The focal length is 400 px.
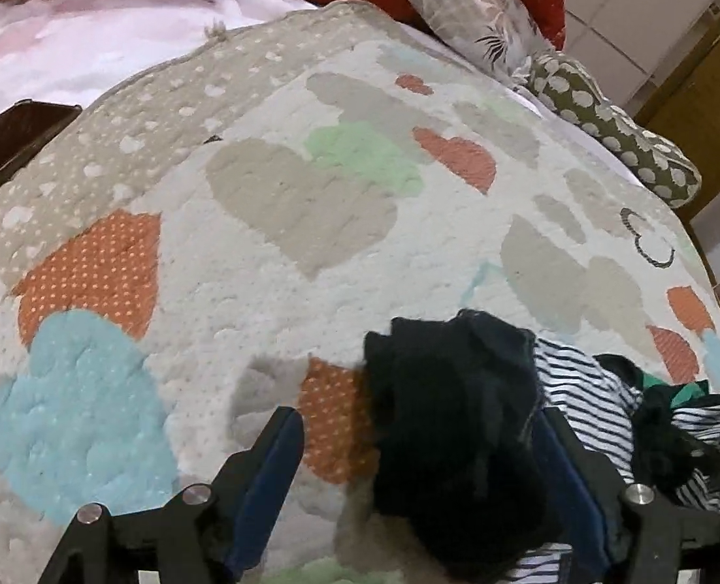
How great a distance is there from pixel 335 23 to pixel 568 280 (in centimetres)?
44.0

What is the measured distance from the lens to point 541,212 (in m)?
0.358

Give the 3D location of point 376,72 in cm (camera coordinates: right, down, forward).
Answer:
(1.1, -24.8, 40.7)

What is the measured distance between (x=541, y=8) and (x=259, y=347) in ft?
3.224

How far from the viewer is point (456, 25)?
55.9 centimetres

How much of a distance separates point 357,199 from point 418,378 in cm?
14.6

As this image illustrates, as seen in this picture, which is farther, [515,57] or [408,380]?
[515,57]

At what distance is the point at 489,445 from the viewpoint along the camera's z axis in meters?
0.134

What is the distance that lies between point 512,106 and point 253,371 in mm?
537

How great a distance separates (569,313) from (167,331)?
0.881 feet

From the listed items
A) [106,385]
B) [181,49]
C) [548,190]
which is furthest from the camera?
[548,190]

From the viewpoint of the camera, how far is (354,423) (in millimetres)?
171

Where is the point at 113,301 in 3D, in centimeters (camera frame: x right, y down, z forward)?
(-11.1, 0.3, 15.5)

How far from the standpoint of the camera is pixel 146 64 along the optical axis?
0.898 ft

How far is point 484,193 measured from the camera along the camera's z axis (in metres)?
0.333

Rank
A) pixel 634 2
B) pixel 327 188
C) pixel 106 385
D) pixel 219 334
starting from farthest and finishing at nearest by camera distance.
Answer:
pixel 634 2, pixel 327 188, pixel 219 334, pixel 106 385

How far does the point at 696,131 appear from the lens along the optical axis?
187.5 cm

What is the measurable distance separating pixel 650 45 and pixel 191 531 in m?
2.379

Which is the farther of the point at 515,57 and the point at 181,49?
the point at 515,57

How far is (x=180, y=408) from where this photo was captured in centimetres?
14.4

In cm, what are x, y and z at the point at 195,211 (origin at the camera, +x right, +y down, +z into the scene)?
(-9.3, -4.5, 20.9)

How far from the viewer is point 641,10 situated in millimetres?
1265

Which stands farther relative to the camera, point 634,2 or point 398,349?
point 634,2
